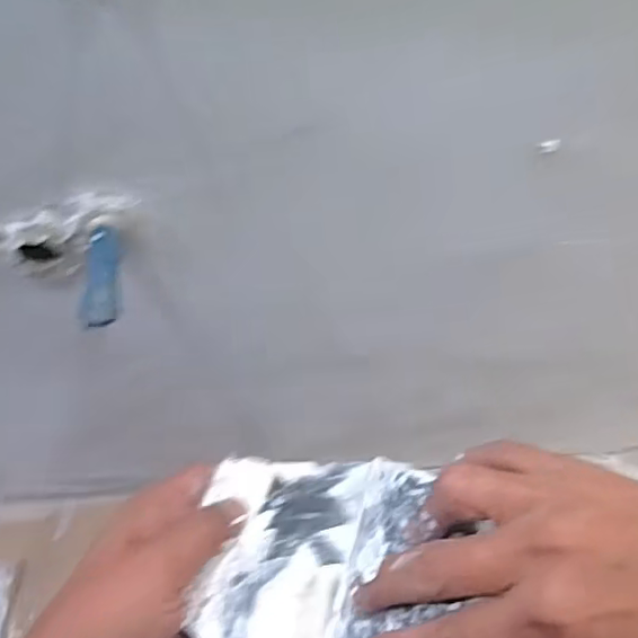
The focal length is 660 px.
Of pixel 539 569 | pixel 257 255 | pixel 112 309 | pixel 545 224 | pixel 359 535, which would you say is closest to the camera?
pixel 539 569

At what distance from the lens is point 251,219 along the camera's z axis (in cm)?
74.0

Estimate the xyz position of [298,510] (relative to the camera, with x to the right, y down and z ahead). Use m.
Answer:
(-0.011, 0.100, 0.345)

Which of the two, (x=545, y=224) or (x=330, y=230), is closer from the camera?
(x=330, y=230)

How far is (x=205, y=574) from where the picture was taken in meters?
0.32

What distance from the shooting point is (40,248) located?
0.52m

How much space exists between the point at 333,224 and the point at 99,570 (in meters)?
0.55

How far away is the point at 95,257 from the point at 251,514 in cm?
24.6

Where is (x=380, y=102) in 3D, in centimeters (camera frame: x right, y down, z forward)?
(7.1, -25.2, 76.7)

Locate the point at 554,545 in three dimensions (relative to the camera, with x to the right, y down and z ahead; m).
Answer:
(0.085, 0.082, 0.240)

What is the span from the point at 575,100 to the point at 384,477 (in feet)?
2.47

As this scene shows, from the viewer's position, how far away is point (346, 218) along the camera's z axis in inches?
30.61

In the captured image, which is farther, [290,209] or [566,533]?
[290,209]

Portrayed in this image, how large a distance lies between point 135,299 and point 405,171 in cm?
34.6

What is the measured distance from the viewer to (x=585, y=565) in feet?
0.76

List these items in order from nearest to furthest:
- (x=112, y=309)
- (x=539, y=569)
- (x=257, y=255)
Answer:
(x=539, y=569) → (x=112, y=309) → (x=257, y=255)

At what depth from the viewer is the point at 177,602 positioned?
285 mm

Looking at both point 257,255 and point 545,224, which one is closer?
point 257,255

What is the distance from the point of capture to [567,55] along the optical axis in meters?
0.92

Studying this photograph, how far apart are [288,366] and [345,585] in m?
0.47

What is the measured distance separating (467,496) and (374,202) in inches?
21.97

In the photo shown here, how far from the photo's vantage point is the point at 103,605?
27.9 centimetres

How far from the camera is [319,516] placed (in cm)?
34.2
